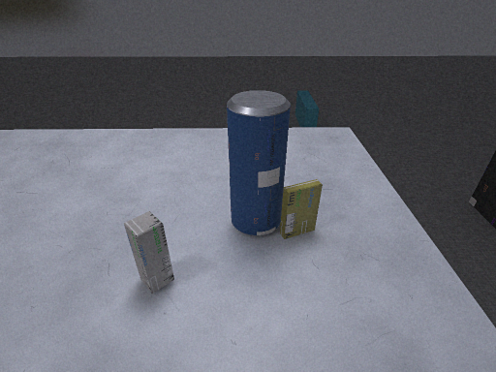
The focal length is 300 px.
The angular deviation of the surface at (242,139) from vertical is 0 degrees.
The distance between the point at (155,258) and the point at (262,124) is 13.3 centimetres.
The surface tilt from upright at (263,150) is 0 degrees.
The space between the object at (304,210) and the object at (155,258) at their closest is 11.1 centimetres.
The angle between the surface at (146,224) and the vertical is 89 degrees.
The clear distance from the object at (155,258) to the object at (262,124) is 7.9 centimetres.
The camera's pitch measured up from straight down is 55 degrees.
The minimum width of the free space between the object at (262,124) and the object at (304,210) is 0.4 centimetres.
